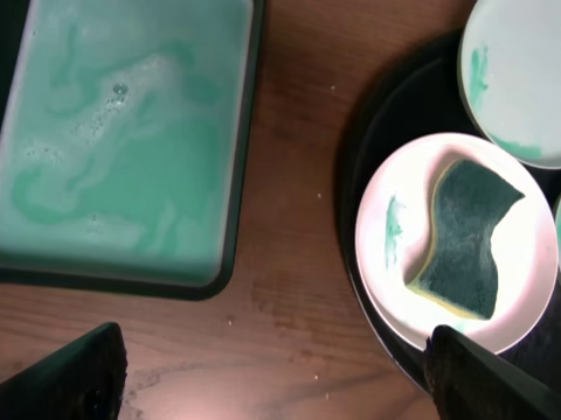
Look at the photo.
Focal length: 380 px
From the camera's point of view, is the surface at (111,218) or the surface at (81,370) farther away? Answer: the surface at (111,218)
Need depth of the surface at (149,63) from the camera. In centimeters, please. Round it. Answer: 30 centimeters
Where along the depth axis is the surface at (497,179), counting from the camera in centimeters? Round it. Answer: 31 centimeters
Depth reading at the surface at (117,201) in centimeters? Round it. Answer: 28 centimeters
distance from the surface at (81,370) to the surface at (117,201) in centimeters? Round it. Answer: 23 centimeters
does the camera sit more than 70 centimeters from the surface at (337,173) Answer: no
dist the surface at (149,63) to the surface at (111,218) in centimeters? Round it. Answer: 13 centimeters
